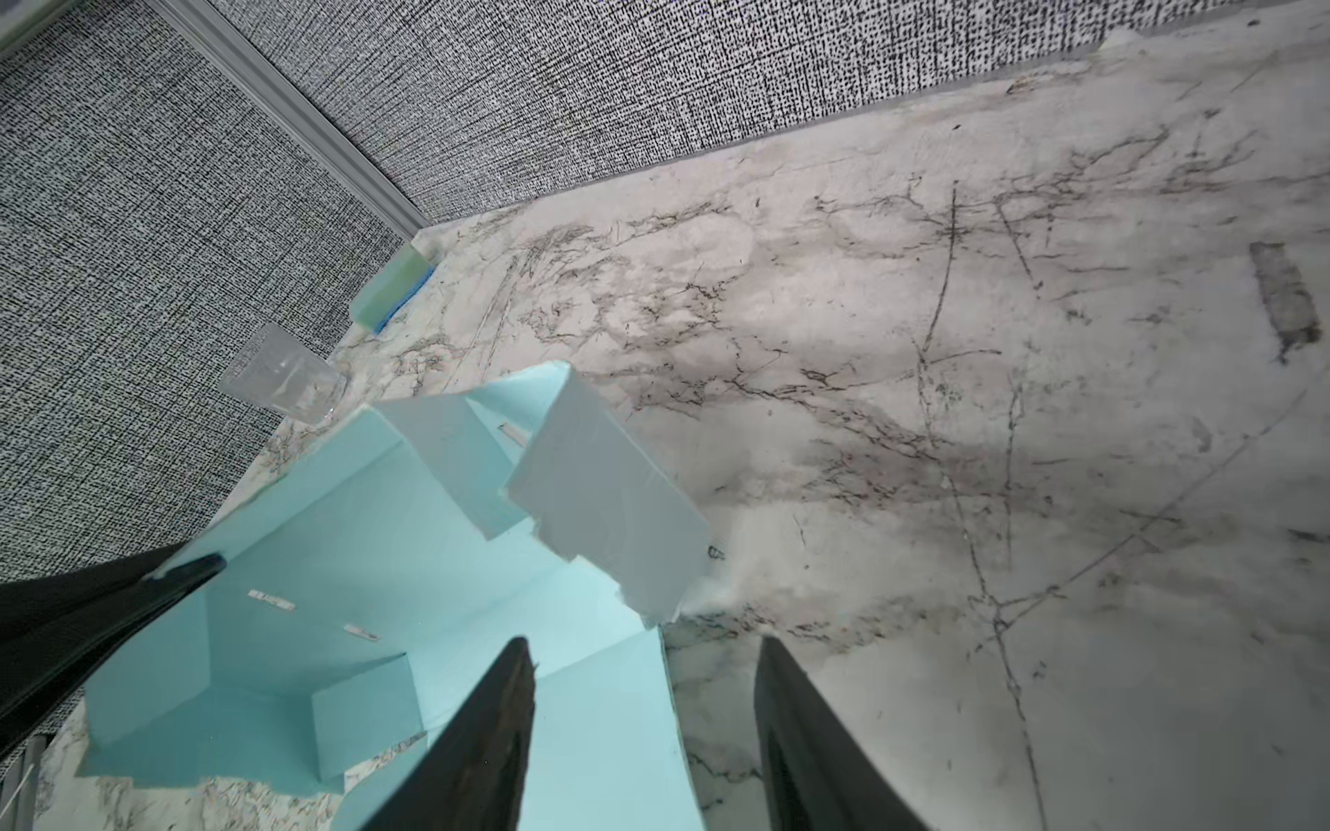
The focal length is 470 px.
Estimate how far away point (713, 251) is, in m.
0.313
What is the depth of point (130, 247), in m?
0.548
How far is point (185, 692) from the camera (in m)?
0.191
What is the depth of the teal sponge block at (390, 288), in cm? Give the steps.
True size ≈ 10.8 cm
Edge pixels: (359, 323), (421, 255)
Apparent size = √((421 - 359)² + (323 - 255)²) = 92 px
Distance = focal length × true size / apparent size = 470 × 10.8 / 92 = 55.2 cm
